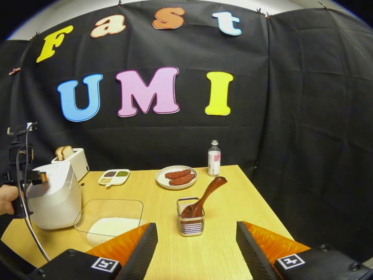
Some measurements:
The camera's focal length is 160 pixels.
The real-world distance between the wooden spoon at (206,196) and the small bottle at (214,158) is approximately 33.4 centimeters.
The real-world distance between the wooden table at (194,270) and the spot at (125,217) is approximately 30.8 centimeters.
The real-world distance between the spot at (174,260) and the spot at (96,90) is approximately 97.9 centimeters.
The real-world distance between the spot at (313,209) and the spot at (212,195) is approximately 60.8 centimeters.
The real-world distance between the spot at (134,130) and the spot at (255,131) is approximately 77.9 centimeters.
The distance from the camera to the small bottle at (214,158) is 73.3 centimeters.
